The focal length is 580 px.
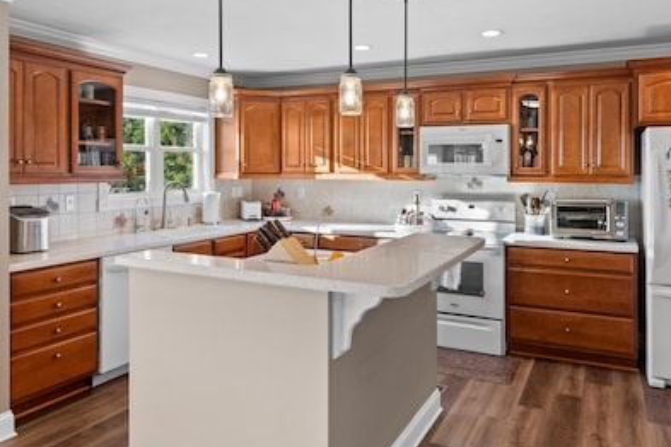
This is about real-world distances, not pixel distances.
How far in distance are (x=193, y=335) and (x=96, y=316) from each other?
168 centimetres

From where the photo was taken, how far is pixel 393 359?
8.90ft

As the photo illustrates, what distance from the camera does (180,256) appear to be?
2436 mm

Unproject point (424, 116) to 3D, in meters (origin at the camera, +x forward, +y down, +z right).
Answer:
(4.97, -0.91, 0.77)

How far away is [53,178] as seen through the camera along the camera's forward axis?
3836 mm

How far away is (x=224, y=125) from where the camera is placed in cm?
566

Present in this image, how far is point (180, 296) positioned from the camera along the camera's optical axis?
94.5 inches

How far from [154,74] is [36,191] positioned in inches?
58.5

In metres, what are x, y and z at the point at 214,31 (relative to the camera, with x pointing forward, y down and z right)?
(4.06, -1.33, -0.83)

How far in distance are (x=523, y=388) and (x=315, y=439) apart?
7.07ft

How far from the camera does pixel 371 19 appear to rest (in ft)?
12.2

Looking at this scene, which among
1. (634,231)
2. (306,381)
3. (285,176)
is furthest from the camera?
(285,176)

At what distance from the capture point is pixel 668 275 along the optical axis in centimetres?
373

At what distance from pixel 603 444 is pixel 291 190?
3.94 meters

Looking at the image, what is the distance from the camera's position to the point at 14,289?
127 inches

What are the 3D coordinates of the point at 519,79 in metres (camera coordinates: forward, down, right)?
(4.58, -1.15, 1.47)

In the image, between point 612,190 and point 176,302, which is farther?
point 612,190

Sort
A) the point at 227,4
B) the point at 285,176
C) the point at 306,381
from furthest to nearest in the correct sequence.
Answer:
the point at 285,176, the point at 227,4, the point at 306,381

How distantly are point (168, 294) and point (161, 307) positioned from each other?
7 cm

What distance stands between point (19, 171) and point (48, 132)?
343 millimetres

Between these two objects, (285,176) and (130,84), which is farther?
(285,176)

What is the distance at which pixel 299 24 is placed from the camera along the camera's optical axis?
3.87 meters

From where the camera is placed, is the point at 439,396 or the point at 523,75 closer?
the point at 439,396
